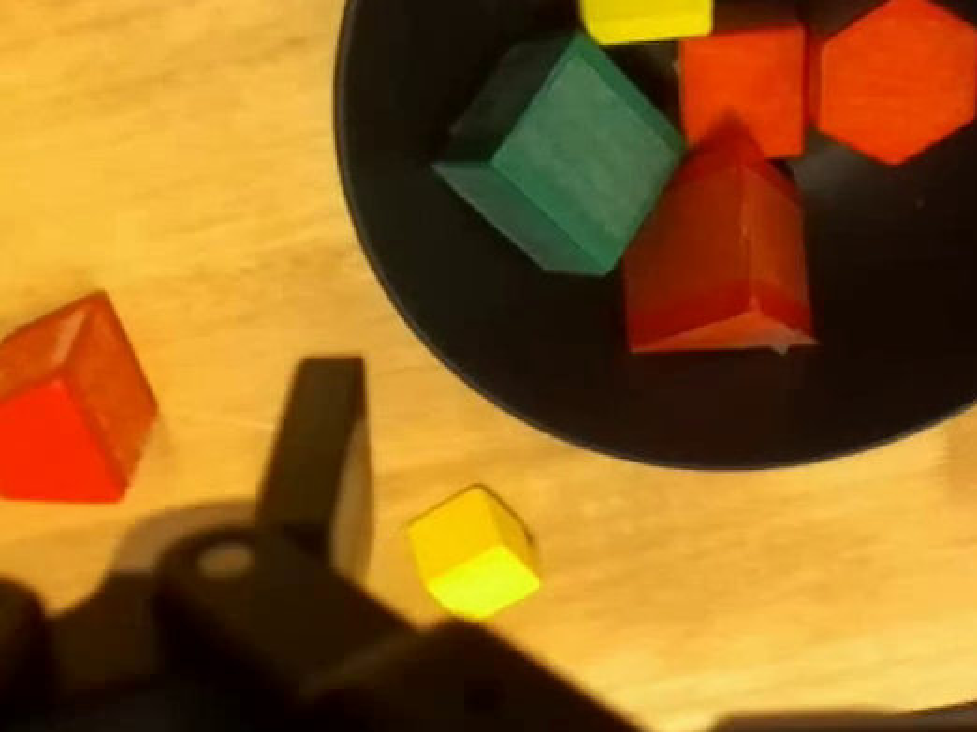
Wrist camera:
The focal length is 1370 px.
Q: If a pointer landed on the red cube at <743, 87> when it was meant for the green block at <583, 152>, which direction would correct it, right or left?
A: left
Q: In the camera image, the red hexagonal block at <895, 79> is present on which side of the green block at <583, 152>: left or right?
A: right
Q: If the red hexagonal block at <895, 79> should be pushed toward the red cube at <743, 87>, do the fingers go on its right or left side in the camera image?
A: right
